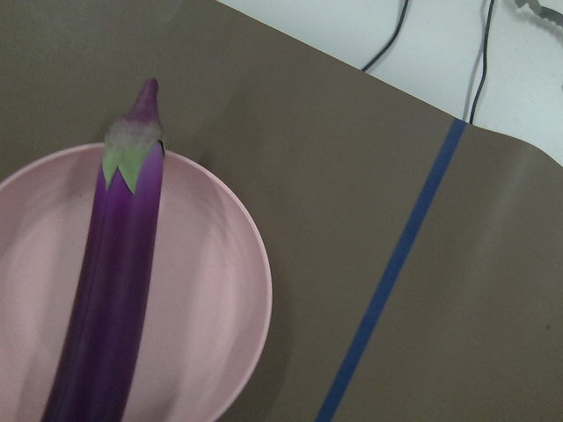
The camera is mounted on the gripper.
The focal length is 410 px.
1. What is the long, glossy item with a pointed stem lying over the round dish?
An eggplant
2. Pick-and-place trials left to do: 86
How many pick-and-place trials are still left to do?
There are 86 pick-and-place trials left to do.
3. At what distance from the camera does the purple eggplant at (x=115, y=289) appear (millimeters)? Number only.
223
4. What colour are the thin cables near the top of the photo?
Black
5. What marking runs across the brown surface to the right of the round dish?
A straight blue stripe runs across it.
